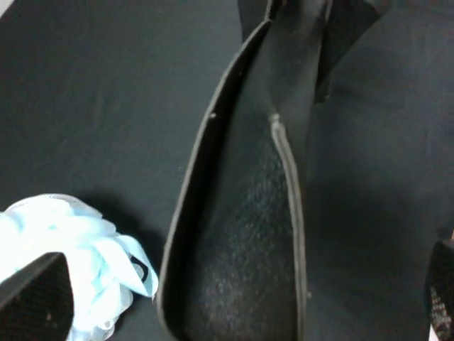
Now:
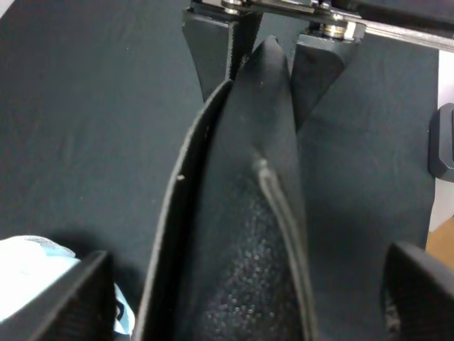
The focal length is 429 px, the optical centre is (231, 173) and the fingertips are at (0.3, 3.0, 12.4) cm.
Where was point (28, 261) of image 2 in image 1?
[56, 218]
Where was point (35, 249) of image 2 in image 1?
[63, 207]
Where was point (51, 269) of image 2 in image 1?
[78, 227]
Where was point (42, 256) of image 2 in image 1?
[69, 215]
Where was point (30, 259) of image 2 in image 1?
[58, 217]
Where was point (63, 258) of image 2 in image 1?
[90, 218]
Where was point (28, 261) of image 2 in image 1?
[57, 219]
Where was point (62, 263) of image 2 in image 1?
[89, 224]
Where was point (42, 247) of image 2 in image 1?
[70, 207]
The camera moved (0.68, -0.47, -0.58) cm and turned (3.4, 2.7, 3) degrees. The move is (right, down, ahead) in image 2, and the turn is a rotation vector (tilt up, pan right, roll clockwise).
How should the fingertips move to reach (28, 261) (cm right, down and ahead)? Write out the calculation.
In image 1: (56, 218)
Lens distortion: small
Corrected for the turn = (56, 218) rotated by (-3.4, -2.7, -3) degrees = (34, 255)
Shift in x = 34 - 28 = 6 px, too small to triangulate
Depth by eye ≈ 32.9 cm
Right of the camera ≈ -15.4 cm
Down from the camera ≈ 6.7 cm
From the fingertips = (right, down, depth) - fingertips = (-15.4, 6.7, 32.9) - (0.3, 3.0, 12.4) = (-15.7, 3.7, 20.5) cm
Between the fingers? no
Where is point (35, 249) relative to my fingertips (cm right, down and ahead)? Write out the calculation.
In image 1: (63, 207)
Lens distortion: small
Corrected for the turn = (63, 207) rotated by (-3.4, -2.7, -3) degrees = (41, 243)
Shift in x = 41 - 35 = 6 px, too small to triangulate
Depth by eye ≈ 33.6 cm
Right of the camera ≈ -15.1 cm
Down from the camera ≈ 5.9 cm
From the fingertips = (right, down, depth) - fingertips = (-15.1, 5.9, 33.6) - (0.3, 3.0, 12.4) = (-15.4, 2.9, 21.2) cm
Between the fingers? no
